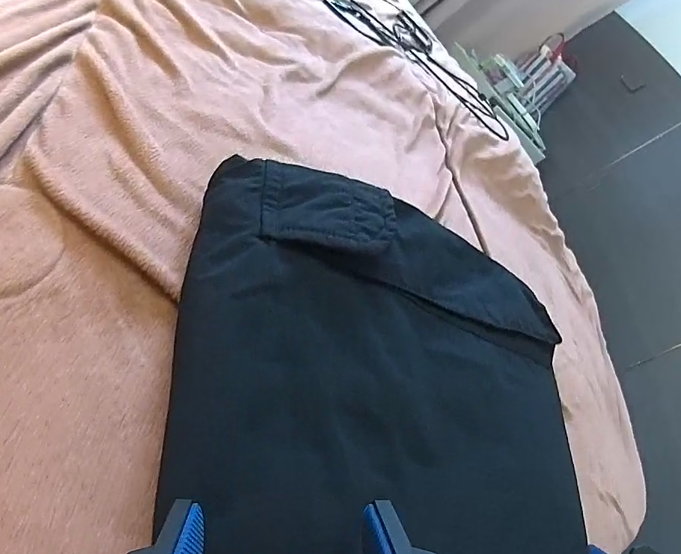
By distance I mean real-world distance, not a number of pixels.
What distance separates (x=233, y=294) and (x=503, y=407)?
0.143 meters

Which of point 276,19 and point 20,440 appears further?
point 276,19

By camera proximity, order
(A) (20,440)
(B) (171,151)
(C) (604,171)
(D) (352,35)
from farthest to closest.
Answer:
1. (C) (604,171)
2. (D) (352,35)
3. (B) (171,151)
4. (A) (20,440)

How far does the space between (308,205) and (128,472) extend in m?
0.129

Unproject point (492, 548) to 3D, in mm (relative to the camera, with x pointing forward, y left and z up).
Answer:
(165, -69, -110)

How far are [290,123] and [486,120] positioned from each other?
0.446 meters

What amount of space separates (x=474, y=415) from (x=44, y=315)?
183 mm

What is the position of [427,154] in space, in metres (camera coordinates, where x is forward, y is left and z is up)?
(0.475, -0.093, 0.132)

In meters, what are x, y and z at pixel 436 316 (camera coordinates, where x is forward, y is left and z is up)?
(0.220, -0.046, -0.018)

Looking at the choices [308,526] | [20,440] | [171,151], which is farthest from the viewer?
[171,151]

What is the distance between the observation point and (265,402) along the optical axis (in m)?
0.146

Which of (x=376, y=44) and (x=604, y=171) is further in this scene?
(x=604, y=171)

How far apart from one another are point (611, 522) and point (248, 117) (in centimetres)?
55.9

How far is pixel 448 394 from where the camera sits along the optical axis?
198 millimetres

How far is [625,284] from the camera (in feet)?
4.688

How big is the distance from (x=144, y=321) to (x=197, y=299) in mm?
24

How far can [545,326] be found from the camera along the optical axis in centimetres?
27.4

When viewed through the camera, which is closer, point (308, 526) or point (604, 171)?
point (308, 526)

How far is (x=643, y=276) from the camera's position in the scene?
4.527ft

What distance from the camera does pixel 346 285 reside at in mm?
193

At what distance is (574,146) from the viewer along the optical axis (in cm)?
160.0

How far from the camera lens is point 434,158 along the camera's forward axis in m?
0.482

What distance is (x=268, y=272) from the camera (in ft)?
0.572
